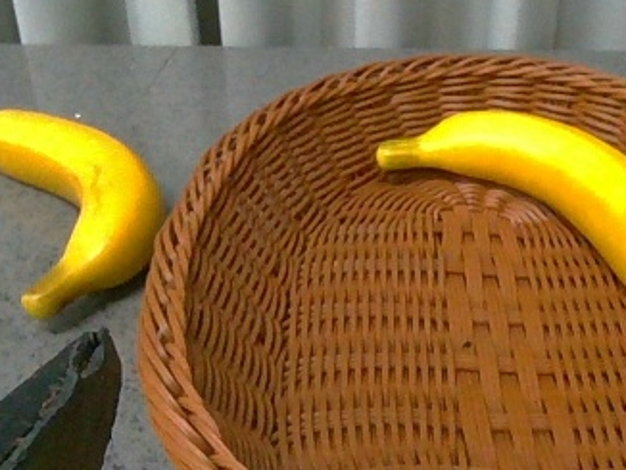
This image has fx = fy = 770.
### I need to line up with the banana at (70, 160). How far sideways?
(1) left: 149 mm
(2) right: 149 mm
1

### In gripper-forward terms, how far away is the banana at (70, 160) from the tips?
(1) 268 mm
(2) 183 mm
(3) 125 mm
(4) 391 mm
1

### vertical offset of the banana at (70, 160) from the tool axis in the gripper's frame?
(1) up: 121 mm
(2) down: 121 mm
2

